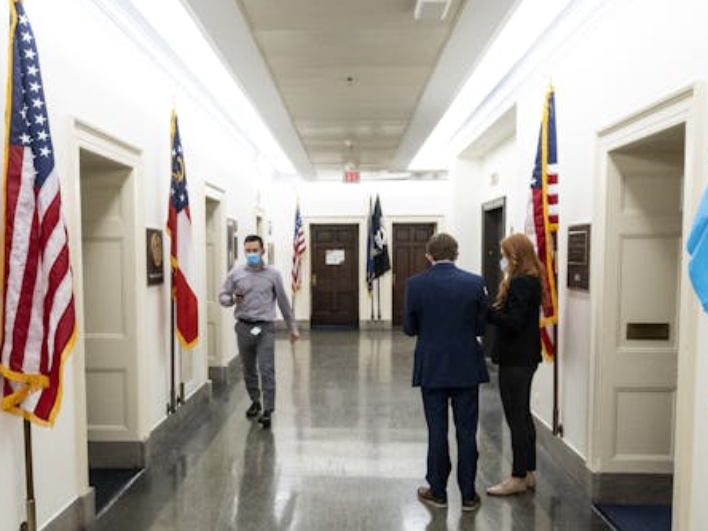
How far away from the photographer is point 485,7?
4.23 metres

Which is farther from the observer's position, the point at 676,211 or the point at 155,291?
the point at 155,291

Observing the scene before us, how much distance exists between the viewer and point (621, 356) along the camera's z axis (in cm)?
396

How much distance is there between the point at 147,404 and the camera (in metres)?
4.67

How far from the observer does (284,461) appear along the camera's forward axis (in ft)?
15.4

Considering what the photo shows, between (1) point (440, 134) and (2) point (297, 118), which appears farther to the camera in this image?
(1) point (440, 134)

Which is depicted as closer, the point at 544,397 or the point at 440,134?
the point at 544,397

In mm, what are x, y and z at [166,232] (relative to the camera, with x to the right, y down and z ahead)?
(-1502, -263, 5324)

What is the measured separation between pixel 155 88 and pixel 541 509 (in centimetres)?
402

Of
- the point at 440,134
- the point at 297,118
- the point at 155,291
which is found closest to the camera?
the point at 155,291

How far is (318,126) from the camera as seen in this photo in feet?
27.5

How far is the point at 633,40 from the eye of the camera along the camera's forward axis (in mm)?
3538

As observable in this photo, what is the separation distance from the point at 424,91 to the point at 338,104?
108cm

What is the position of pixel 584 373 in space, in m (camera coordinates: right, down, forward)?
(1.49, 0.70, 4.25)

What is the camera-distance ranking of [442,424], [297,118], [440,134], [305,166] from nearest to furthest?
[442,424]
[297,118]
[440,134]
[305,166]

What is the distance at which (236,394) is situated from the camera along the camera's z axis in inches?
276

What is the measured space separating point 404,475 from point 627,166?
7.88ft

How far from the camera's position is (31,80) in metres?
2.87

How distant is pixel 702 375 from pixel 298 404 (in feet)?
14.2

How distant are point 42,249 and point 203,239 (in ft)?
12.4

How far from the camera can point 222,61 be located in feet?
17.9

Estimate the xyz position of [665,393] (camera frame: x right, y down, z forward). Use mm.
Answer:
(1883, 774, 3978)

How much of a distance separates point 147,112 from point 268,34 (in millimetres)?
1048
